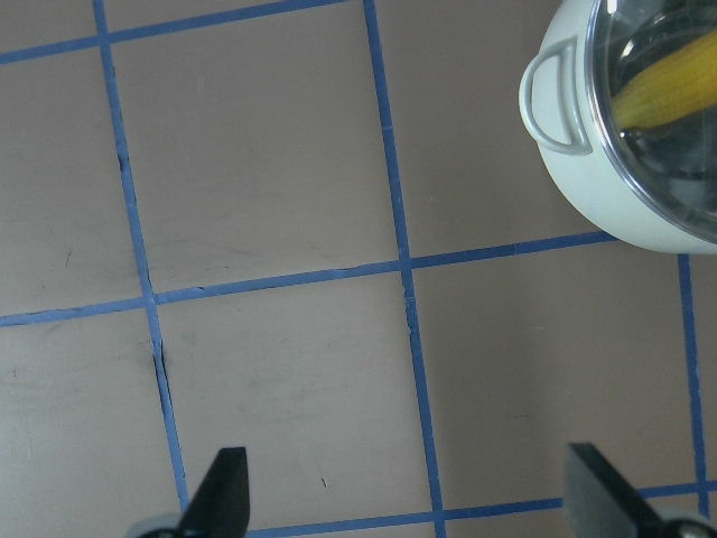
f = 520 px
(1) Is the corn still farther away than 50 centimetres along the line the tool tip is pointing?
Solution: No.
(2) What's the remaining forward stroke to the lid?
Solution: The lid is 24.1 centimetres ahead.
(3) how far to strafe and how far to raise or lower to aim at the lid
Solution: Shift it 20.2 centimetres right and 19.6 centimetres up.
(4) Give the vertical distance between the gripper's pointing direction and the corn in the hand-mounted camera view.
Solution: Approximately 16.1 centimetres up.
